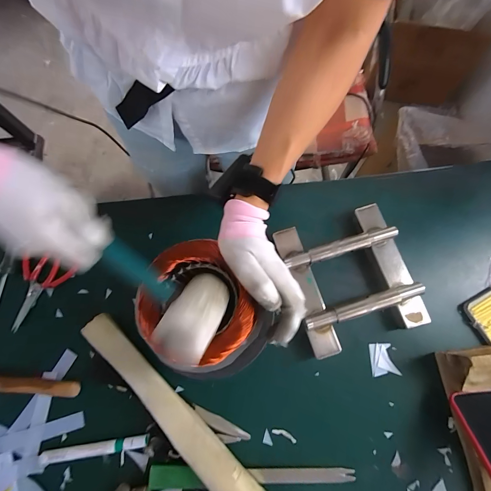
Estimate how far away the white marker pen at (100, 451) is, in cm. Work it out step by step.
Edges: (38, 459), (148, 441)
True size across the view ≈ 15.2 cm
Apparent size = √((148 - 38)² + (459 - 441)²) = 111 px
Focal length ≈ 270 px
Distance = focal length × true size / apparent size = 270 × 15.2 / 111 = 37.0 cm
